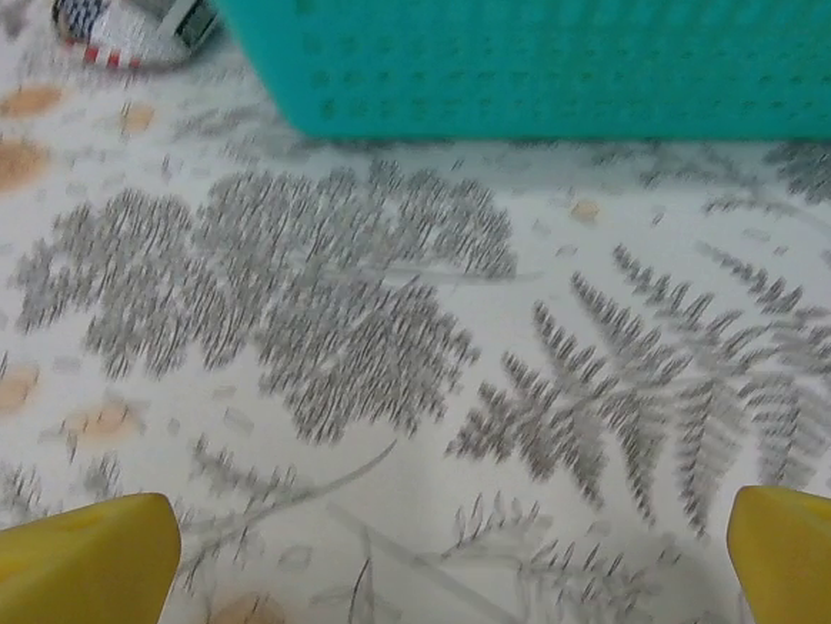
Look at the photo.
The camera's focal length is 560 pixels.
Q: fingertip offset to the basket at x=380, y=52 in gripper frame in mm? Return JSON. Count right and up and forward as positive.
Answer:
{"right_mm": -20, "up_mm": 71, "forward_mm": 113}
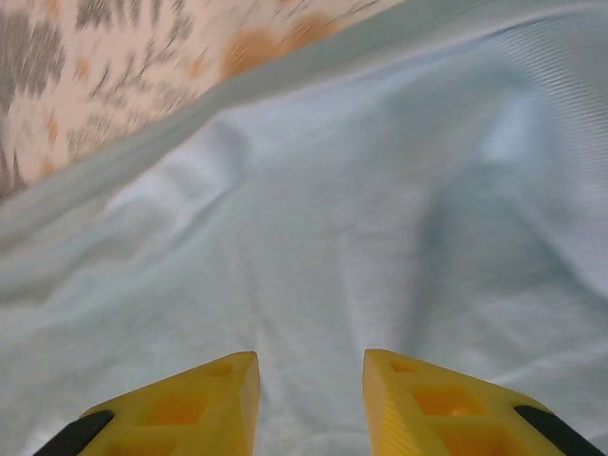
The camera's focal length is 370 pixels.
Q: fingertip offset to the cloth at x=391, y=189 in gripper frame in mm? Return JSON. Use signs: + is right and up and forward.
Answer:
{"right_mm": 47, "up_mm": 4, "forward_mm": 124}
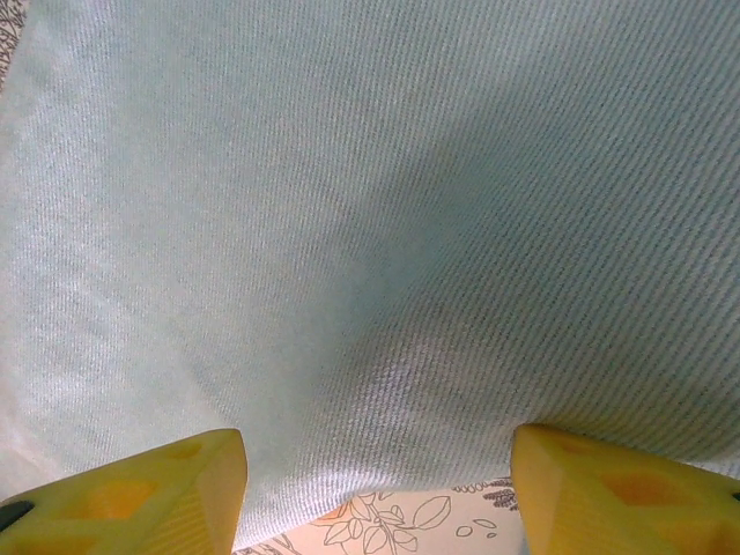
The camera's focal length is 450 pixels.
Q: fingertip offset to the cloth at x=374, y=236 in gripper frame in mm? Return JSON. Count right and up and forward as positive.
Answer:
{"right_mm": -1, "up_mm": 34, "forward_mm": 36}
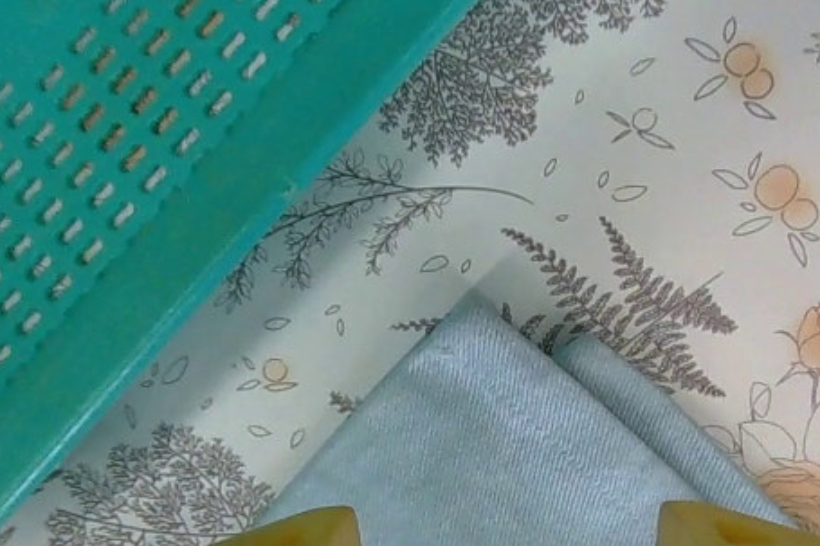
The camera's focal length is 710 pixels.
Q: fingertip offset to the green basket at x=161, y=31 in gripper frame in mm? Return JSON. Count right and up and forward as positive.
Answer:
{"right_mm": -99, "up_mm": 50, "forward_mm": 145}
